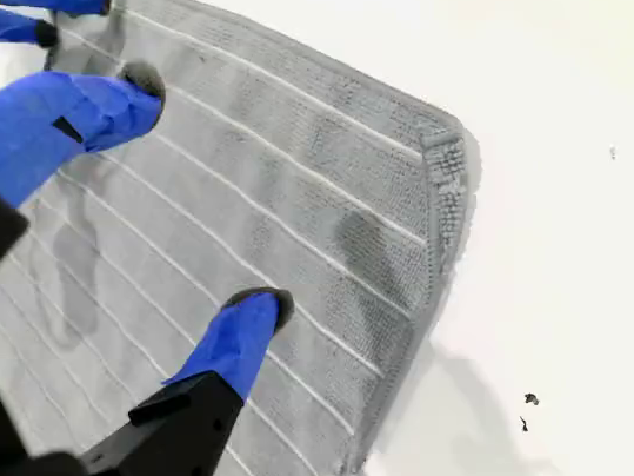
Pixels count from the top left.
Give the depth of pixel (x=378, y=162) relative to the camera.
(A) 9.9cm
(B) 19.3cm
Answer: (B) 19.3cm
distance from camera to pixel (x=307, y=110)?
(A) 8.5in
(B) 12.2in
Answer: (A) 8.5in
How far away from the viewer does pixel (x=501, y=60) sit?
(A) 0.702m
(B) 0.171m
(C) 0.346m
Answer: (B) 0.171m
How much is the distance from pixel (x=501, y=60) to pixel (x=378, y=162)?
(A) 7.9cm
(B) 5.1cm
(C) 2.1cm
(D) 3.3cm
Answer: (B) 5.1cm
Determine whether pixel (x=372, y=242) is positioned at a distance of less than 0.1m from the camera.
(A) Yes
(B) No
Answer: (B) No
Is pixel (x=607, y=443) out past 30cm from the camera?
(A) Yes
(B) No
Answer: (B) No
